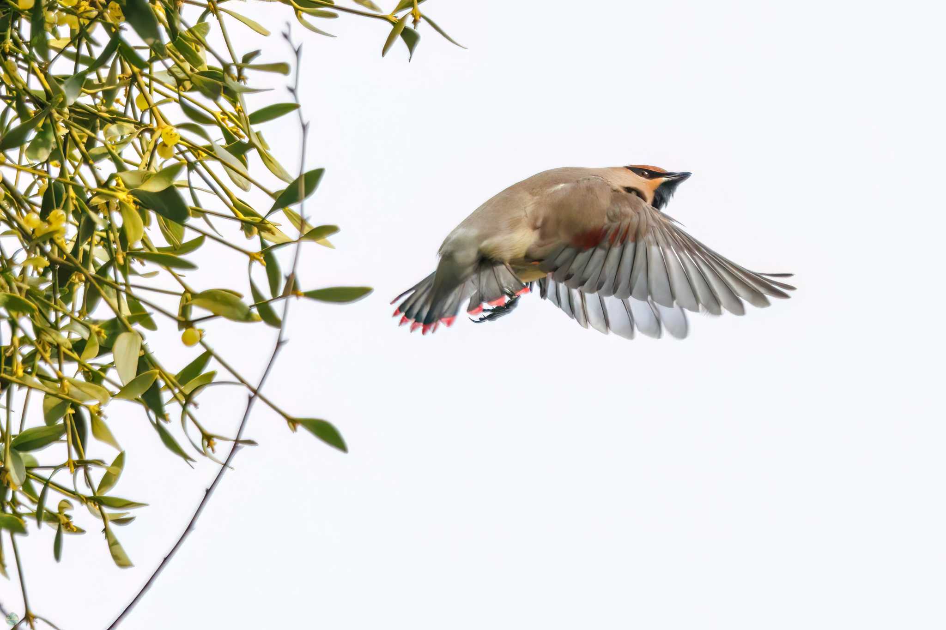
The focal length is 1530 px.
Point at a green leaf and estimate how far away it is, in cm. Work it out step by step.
Location: (339, 294)
Endpoints: (302, 294), (371, 291)
Apparent size = √((371 − 302)² + (294 − 291)²) = 69 px
True size ≈ 3.7 cm
Distance = focal length × true size / apparent size = 1530 × 3.7 / 69 = 82.0 cm
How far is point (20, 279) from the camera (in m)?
0.86
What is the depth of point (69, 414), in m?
0.87
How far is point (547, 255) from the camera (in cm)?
120.2
